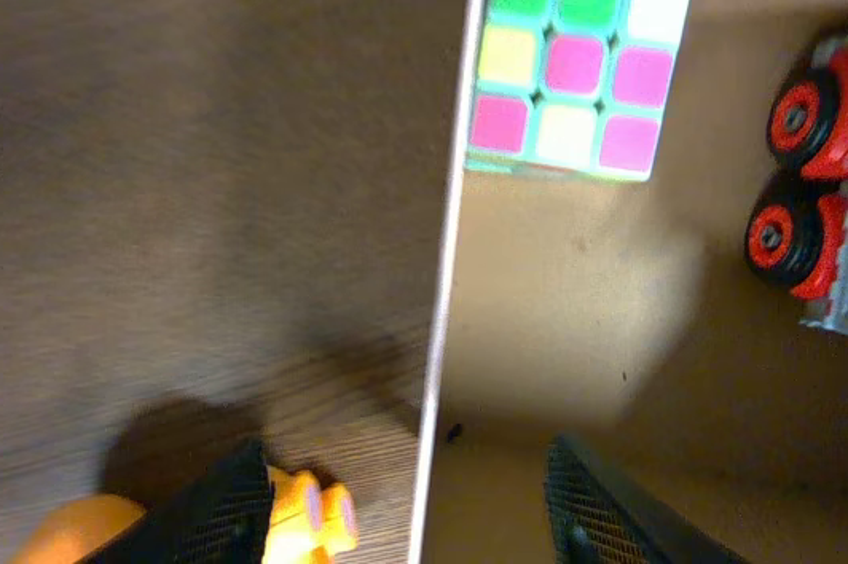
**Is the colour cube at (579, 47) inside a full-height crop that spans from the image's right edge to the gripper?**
yes

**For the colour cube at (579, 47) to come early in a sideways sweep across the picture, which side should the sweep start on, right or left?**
right

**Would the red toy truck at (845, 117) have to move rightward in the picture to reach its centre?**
no

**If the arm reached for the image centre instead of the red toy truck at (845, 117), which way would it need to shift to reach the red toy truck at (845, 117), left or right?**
right

